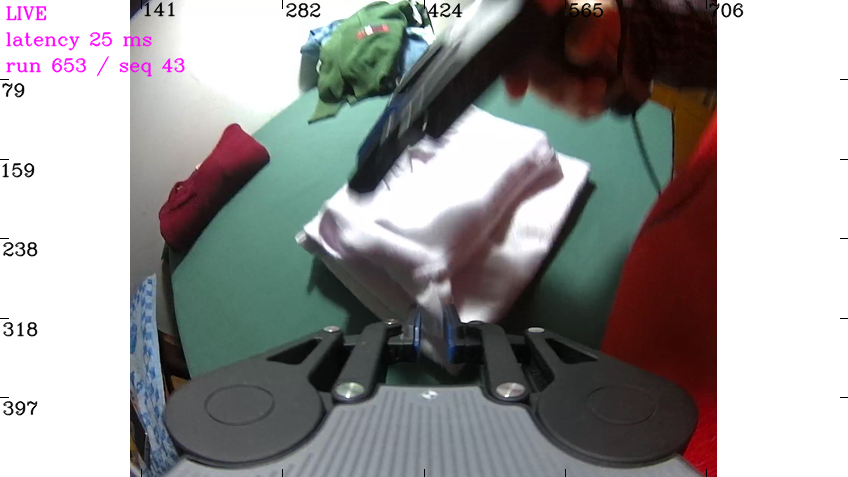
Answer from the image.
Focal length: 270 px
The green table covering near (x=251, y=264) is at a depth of 0.291 m.
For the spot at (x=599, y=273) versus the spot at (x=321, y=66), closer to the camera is the spot at (x=599, y=273).
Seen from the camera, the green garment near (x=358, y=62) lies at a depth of 0.438 m.
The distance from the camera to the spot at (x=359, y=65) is 0.440 m.
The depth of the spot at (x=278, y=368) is 0.061 m.
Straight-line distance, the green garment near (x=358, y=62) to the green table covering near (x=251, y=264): 0.417 m.
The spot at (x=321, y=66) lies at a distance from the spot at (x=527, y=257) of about 0.589 m.
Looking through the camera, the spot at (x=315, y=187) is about 0.345 m away.
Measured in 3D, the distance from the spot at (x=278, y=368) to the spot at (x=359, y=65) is 0.549 m.
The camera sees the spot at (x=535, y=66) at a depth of 0.110 m.
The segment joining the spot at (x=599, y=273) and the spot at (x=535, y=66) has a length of 0.176 m.
